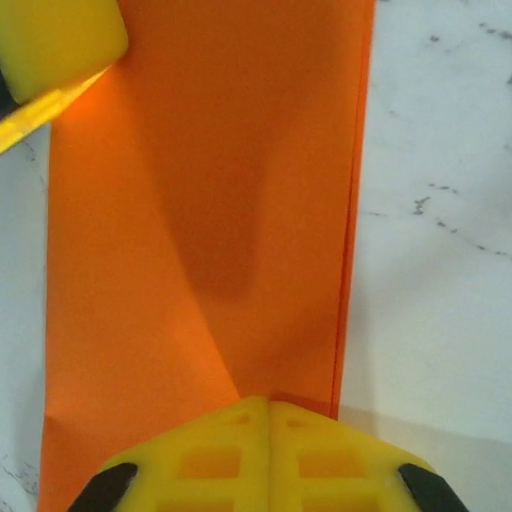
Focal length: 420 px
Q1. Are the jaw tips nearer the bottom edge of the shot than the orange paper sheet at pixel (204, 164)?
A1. Yes

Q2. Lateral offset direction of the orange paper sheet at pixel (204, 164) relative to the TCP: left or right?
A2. Left

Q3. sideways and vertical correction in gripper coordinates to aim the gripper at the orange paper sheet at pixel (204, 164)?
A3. Left: 0.014 m / up: 0.054 m

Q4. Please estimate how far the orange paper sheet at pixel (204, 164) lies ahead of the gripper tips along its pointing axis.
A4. 0.016 m

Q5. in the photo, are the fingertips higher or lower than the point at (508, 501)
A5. Higher

